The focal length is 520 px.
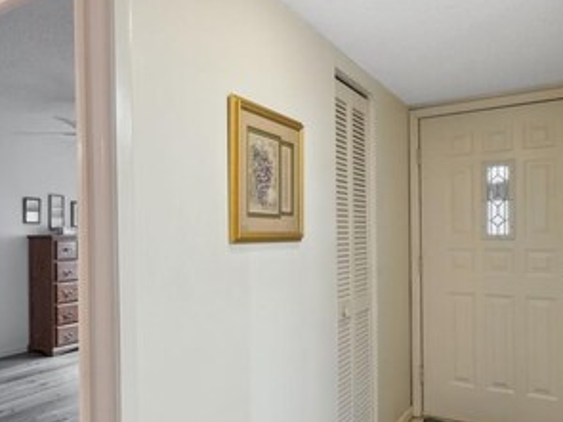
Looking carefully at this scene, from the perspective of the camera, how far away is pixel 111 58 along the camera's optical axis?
122cm

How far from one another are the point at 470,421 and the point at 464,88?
83.7 inches

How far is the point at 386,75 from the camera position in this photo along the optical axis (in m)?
3.08

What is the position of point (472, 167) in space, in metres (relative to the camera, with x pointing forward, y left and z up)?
(3.67, -1.19, 0.27)

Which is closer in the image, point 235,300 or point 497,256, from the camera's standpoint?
point 235,300

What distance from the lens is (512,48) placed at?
2.74 m

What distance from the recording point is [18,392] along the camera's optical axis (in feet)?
12.6

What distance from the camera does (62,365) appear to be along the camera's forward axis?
4719 mm

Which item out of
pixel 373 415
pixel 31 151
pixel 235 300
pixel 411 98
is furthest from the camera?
pixel 31 151

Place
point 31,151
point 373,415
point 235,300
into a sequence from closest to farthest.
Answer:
1. point 235,300
2. point 373,415
3. point 31,151

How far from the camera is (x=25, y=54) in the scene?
10.5 ft

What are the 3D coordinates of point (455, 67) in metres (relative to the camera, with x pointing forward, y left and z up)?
(2.99, -0.88, 0.75)

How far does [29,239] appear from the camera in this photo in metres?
5.33

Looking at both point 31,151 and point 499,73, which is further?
point 31,151

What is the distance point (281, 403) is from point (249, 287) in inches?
20.4

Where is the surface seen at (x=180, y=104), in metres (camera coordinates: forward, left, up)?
(1.45, 0.29, 0.30)

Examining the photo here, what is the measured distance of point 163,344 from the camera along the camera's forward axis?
4.42 feet

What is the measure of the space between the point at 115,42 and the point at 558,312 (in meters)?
3.19

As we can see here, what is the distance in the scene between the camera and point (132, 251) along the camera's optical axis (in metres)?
1.24

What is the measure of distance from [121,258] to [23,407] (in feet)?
9.94

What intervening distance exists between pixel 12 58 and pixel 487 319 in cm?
355

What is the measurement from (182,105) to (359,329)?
6.01 ft

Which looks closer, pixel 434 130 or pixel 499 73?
pixel 499 73
